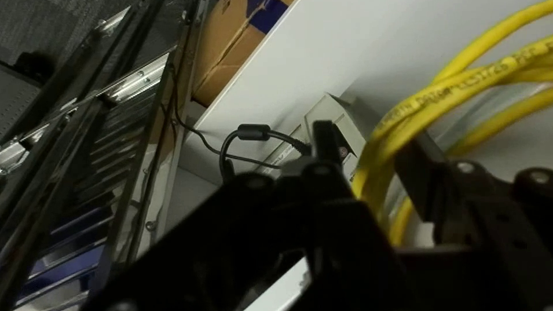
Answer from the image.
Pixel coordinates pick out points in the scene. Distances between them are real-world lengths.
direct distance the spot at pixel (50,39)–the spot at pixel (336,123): 48.8 inches
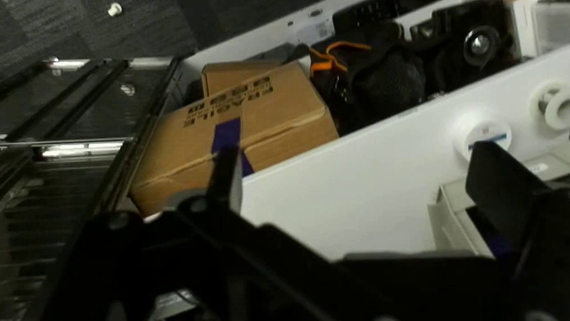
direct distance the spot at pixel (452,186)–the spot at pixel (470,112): 4.3 inches
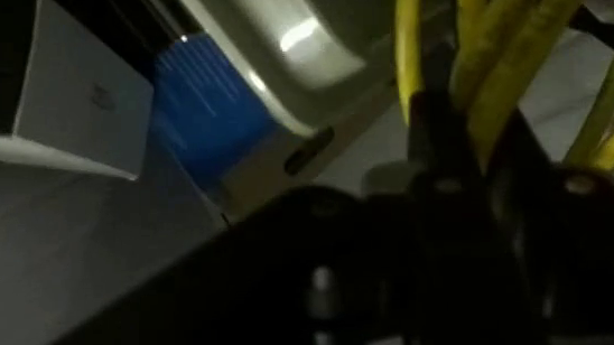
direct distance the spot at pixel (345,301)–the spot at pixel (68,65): 6.7 inches
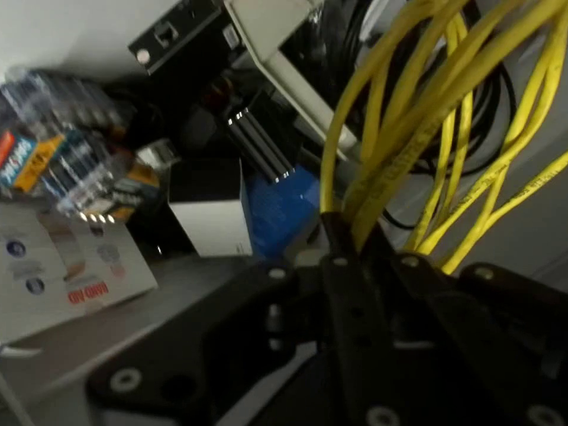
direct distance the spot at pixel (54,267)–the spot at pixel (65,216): 1.9 inches
